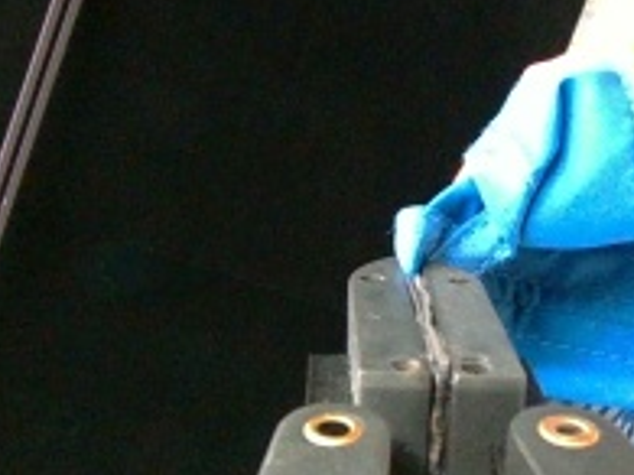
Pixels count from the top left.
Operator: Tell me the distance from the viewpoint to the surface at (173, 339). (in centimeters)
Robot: 121.1 cm
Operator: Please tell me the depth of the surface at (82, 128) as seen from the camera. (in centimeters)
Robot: 109.4 cm
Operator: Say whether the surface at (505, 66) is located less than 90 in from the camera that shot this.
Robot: Yes
